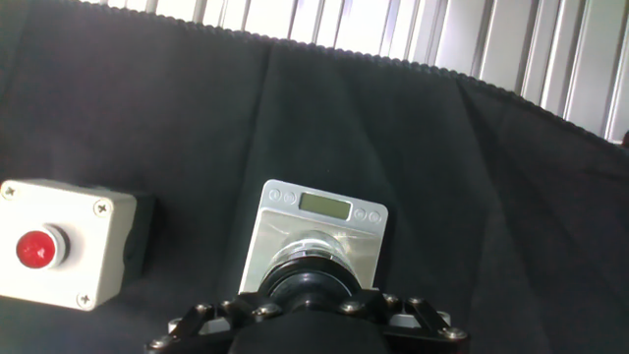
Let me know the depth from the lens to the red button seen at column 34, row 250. about 277 millimeters
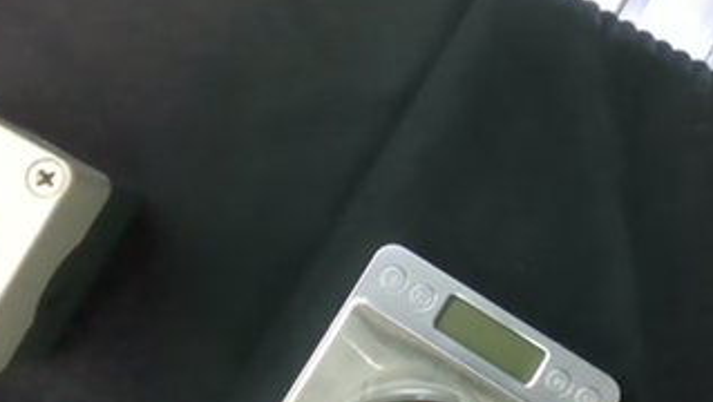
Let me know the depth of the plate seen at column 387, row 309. about 370 millimeters
